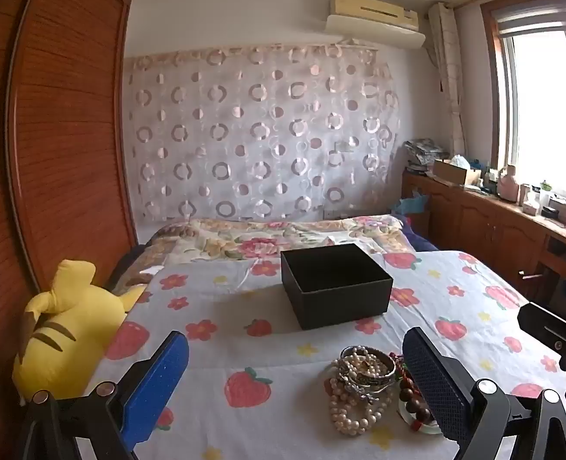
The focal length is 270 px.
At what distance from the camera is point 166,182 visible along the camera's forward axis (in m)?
2.067

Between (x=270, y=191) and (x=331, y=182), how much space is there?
52.1 cm

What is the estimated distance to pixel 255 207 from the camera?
2233 millimetres

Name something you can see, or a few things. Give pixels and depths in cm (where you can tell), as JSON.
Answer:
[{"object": "wooden wardrobe", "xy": [66, 134]}, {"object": "bed", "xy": [253, 438], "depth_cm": 18.0}, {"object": "black box", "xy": [335, 285]}, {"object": "silver bangle", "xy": [368, 367]}, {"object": "yellow plush", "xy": [63, 330]}, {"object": "patterned curtain", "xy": [253, 134], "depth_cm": 203.6}]

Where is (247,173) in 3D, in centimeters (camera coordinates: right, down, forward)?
(-29.3, -45.9, 213.2)

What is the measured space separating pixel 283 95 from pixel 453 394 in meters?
2.208

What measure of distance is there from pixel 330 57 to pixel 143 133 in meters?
1.648

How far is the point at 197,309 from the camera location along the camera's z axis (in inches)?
14.54

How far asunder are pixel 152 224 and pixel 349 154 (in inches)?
70.68

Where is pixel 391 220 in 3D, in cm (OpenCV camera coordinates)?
(63.0, -6.3, 147.0)

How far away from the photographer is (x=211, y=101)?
1906 millimetres

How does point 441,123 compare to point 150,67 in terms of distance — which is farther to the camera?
point 441,123

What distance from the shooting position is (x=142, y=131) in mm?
1896

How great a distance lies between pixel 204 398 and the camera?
0.727ft

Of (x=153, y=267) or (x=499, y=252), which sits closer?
(x=153, y=267)

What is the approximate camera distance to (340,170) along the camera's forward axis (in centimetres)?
219.2

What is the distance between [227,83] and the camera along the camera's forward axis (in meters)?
1.873
